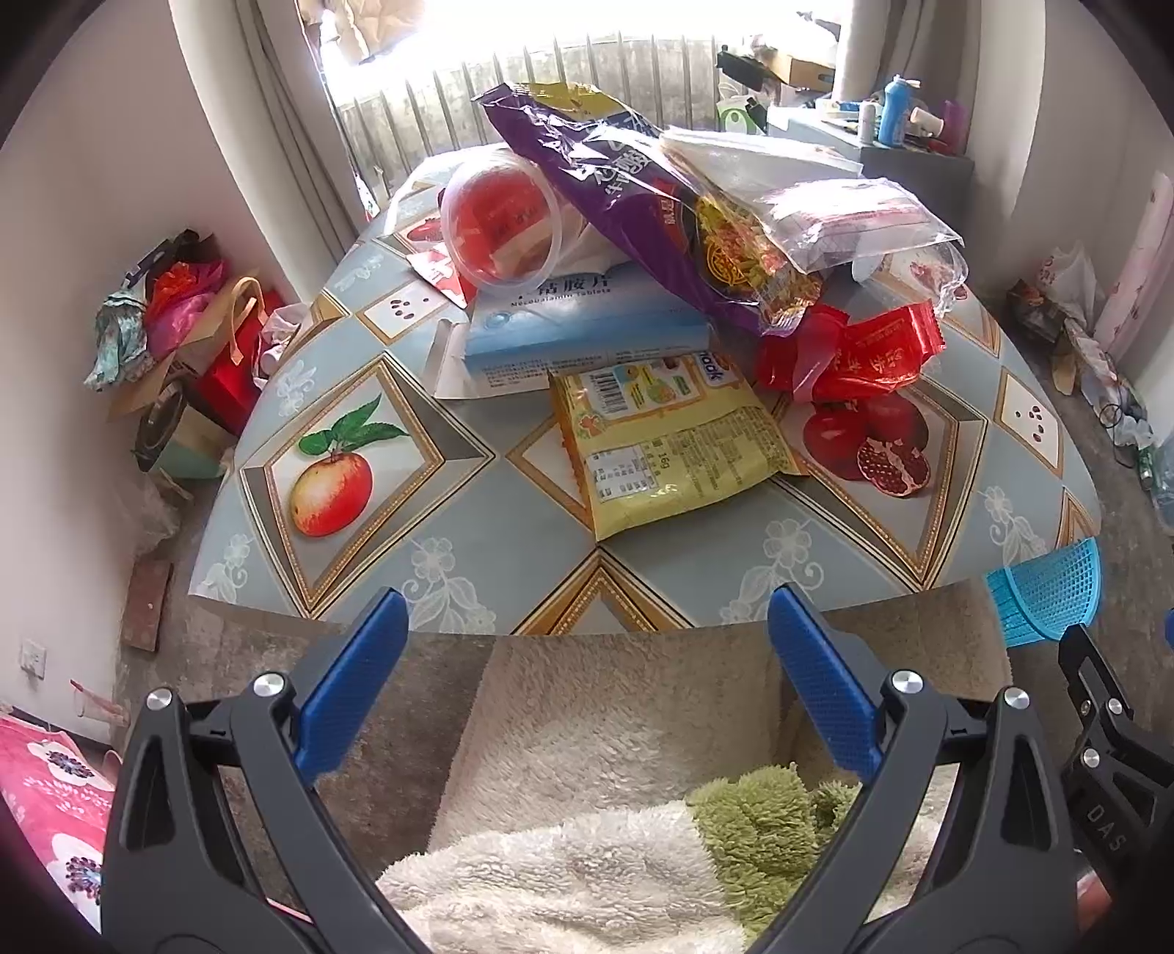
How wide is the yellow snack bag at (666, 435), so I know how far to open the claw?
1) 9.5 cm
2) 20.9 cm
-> 1) 9.5 cm
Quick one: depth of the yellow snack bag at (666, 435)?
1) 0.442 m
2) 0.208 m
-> 2) 0.208 m
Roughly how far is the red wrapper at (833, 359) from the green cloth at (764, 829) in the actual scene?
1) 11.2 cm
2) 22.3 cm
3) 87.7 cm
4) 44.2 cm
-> 2) 22.3 cm
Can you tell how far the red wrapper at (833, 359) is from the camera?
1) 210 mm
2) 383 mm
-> 1) 210 mm
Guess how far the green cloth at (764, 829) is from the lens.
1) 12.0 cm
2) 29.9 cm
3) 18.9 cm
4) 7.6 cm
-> 1) 12.0 cm
